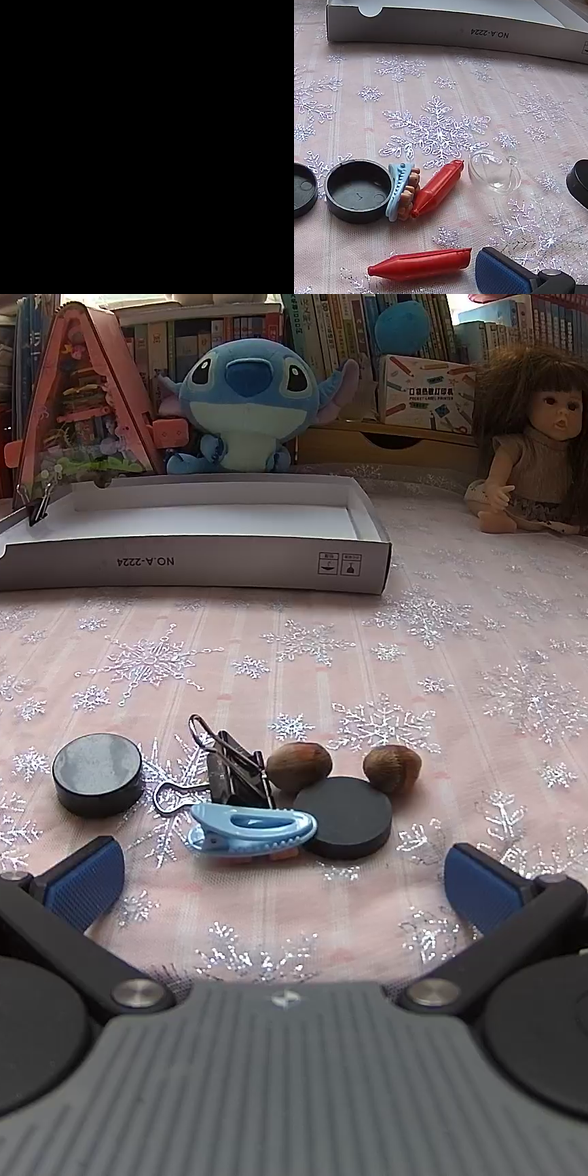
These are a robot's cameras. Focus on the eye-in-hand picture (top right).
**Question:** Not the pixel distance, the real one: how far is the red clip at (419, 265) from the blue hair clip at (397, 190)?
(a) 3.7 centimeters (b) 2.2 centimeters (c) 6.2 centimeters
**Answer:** (a) 3.7 centimeters

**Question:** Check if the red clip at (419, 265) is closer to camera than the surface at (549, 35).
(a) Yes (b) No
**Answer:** (a) Yes

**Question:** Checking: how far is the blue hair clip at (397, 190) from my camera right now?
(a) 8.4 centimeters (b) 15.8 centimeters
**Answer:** (b) 15.8 centimeters

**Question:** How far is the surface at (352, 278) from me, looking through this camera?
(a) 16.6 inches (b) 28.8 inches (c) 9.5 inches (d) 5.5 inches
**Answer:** (d) 5.5 inches

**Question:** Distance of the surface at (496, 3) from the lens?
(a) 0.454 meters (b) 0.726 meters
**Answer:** (a) 0.454 meters

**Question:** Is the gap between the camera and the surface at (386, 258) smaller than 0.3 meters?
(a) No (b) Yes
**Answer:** (b) Yes

